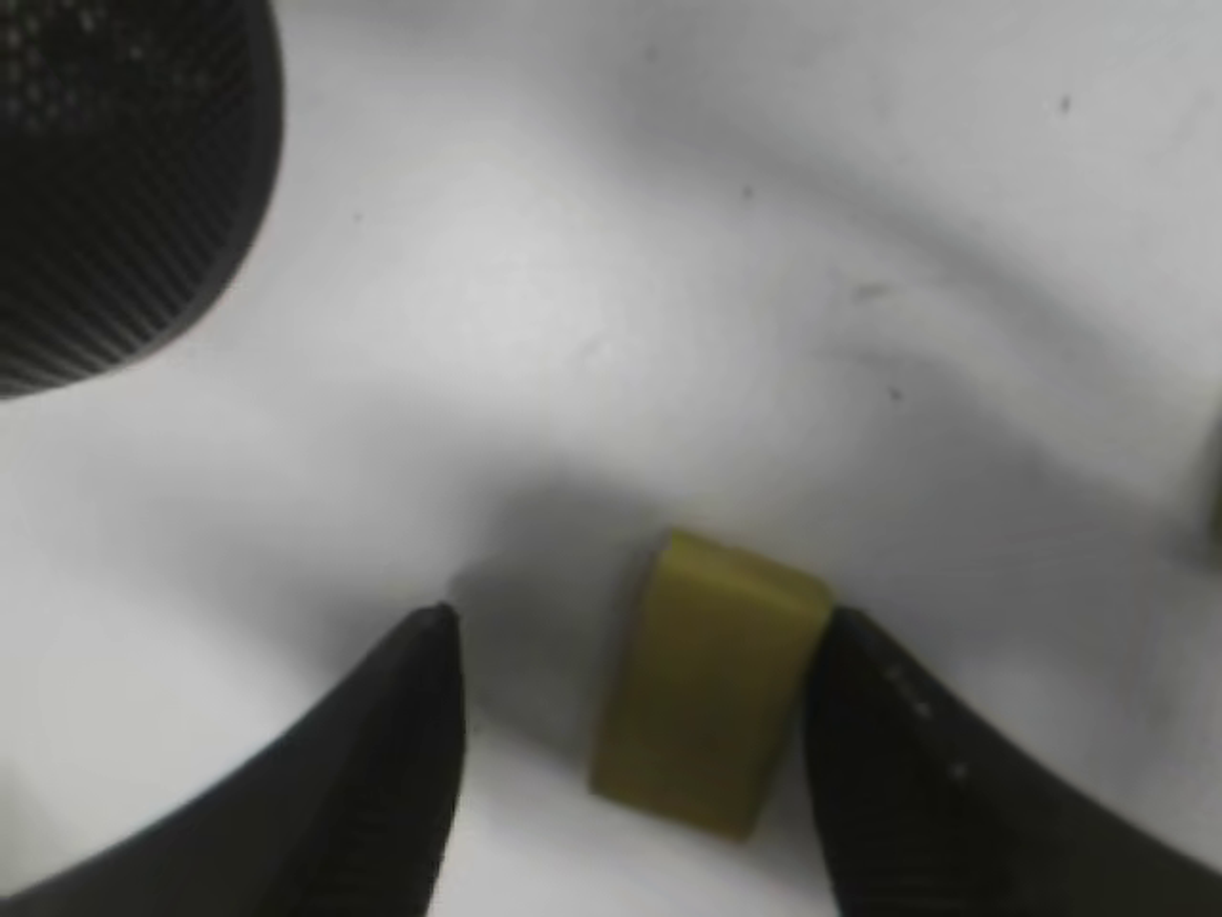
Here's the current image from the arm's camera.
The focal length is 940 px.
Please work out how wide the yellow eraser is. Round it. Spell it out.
one inch
